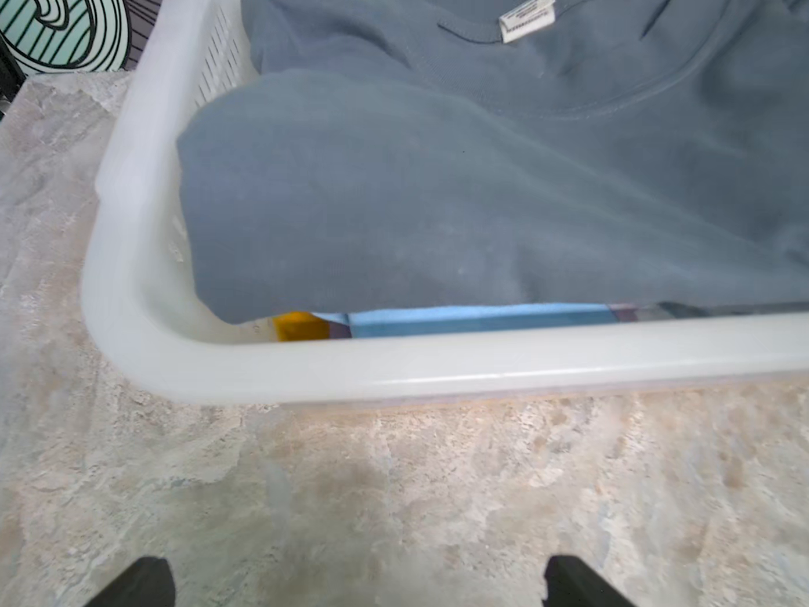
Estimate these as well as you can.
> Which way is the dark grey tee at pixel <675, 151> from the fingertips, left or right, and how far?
Looks like 13.3 cm to the right.
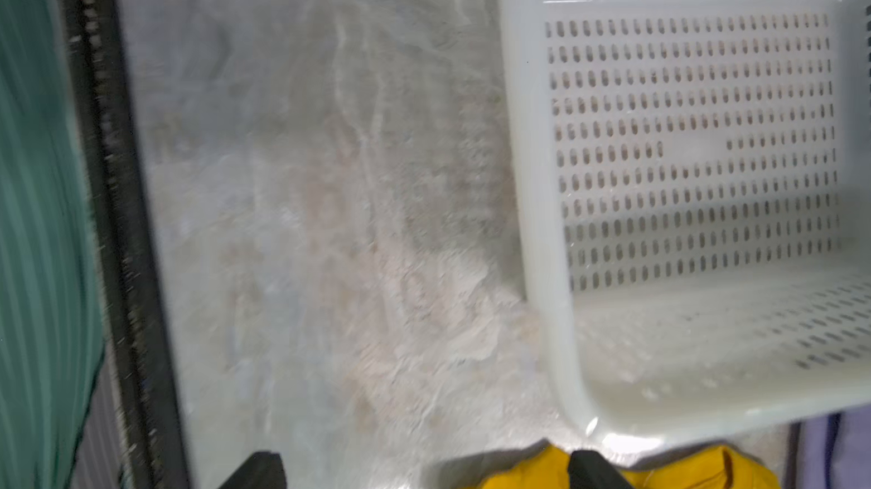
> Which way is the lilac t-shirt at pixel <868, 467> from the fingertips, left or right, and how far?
Looks like 33.7 cm to the right.
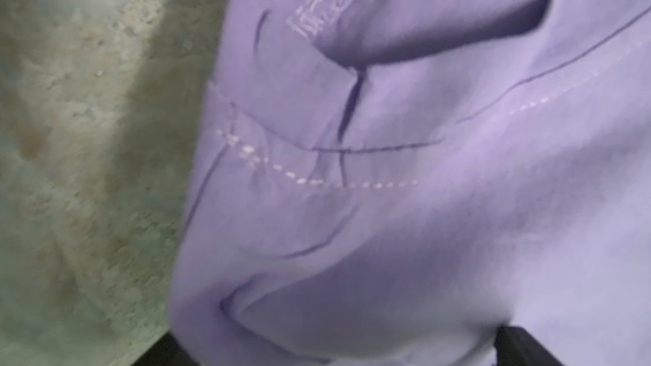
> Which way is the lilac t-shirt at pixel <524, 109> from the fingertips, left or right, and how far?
Looks like 4.4 cm to the right.
